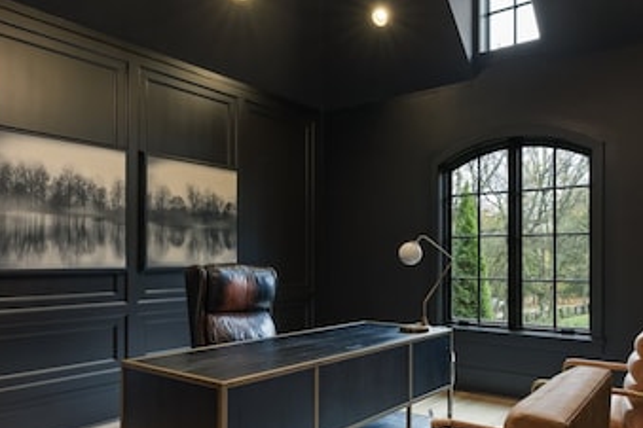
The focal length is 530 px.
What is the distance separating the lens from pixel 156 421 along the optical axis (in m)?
2.20

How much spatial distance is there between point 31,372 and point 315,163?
3.40 meters

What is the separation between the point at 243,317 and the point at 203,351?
2.11ft

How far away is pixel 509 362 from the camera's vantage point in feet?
14.5

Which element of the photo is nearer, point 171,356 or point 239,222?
point 171,356

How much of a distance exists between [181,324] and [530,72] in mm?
3695

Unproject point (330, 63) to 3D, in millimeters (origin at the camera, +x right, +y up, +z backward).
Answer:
(135, 1527, -5788)

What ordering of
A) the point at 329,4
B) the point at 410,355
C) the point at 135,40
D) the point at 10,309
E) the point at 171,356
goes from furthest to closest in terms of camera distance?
1. the point at 329,4
2. the point at 135,40
3. the point at 10,309
4. the point at 410,355
5. the point at 171,356

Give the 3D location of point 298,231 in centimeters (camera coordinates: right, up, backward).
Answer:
(-22, -22, -578)

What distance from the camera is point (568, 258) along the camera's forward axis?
169 inches

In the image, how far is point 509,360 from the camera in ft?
14.5

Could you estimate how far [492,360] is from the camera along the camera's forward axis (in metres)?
4.54

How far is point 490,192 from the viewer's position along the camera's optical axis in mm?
4845

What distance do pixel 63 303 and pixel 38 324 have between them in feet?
0.69

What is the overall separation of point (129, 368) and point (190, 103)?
3.02 meters

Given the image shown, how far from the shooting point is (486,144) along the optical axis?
4887mm

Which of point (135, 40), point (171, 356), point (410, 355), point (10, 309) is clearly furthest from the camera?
point (135, 40)

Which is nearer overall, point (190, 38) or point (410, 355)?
point (410, 355)

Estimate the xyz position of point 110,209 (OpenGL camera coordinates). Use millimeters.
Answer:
(-1535, 4, -4180)

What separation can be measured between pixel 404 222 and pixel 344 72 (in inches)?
66.5

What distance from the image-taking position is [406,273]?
5.28 metres

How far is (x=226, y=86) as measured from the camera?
203 inches

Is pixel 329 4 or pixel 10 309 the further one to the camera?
pixel 329 4
